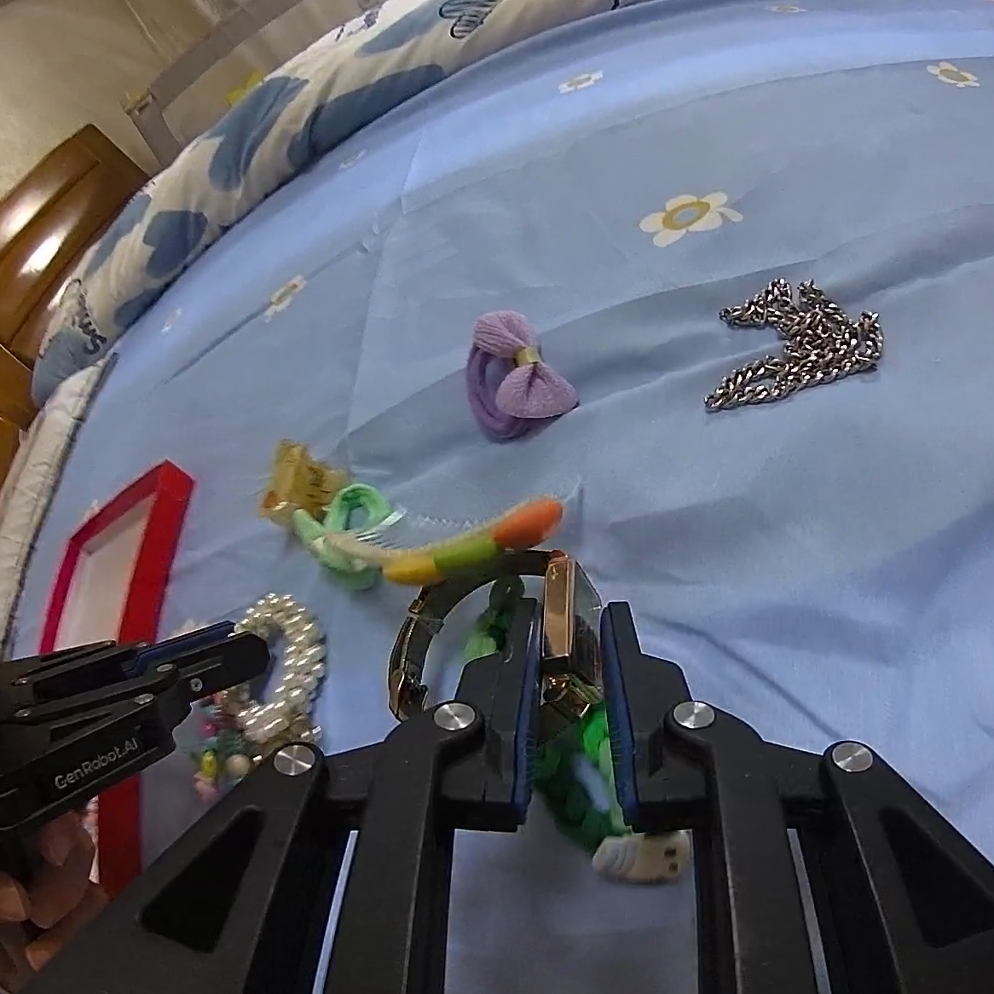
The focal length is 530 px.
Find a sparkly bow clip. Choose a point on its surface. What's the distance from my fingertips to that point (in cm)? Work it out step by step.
Where the fingertips would meet: pixel (571, 624), depth ≈ 12.9 cm
Sparkly bow clip: pixel (534, 392), depth ≈ 19.1 cm
Ahead = object depth - fingertip depth = 19.1 - 12.9 = 6.2 cm
Right of the fingertips ≈ -1.3 cm
Down from the fingertips ≈ -6.9 cm
Total distance = sqrt(ahead^2 + right^2 + down^2) = sqrt(6.2^2 + (-1.3)^2 + (-6.9)^2) = 9.4 cm
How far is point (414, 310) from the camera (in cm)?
27.4
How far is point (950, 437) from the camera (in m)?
0.13
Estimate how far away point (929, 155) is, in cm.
19.7
